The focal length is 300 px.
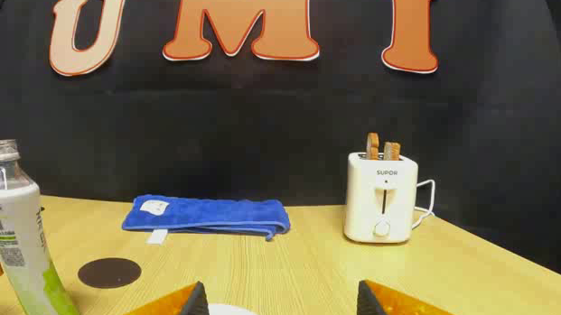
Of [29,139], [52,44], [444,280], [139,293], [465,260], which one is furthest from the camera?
[29,139]

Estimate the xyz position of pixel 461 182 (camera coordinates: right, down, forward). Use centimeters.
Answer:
(55.6, 8.6, 76.7)

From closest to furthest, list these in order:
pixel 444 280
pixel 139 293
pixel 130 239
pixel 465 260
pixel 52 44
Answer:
pixel 139 293 < pixel 444 280 < pixel 465 260 < pixel 130 239 < pixel 52 44

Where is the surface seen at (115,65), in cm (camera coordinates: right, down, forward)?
(-43.1, -27.6, 63.7)

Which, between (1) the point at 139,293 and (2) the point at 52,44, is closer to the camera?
(1) the point at 139,293

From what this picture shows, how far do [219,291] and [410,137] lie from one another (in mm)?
664

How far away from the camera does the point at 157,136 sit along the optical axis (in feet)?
2.29

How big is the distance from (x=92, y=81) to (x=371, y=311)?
2.684 ft

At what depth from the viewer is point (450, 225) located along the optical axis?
59.5 centimetres

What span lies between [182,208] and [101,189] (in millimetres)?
295

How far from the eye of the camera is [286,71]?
69.5 centimetres

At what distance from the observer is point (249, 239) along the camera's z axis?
1.780 feet

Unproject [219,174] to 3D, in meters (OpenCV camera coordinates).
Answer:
(-0.158, 0.050, 0.735)

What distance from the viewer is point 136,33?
628 mm

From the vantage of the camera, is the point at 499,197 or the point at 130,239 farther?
the point at 499,197

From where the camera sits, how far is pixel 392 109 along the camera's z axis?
2.419 ft

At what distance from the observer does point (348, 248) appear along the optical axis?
503 mm

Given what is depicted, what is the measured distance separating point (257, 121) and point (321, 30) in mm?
317

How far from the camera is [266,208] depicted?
67.7 centimetres

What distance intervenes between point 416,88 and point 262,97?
0.43m

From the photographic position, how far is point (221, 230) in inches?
22.78

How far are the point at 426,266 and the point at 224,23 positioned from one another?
0.74 m

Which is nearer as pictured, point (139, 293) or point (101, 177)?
point (139, 293)
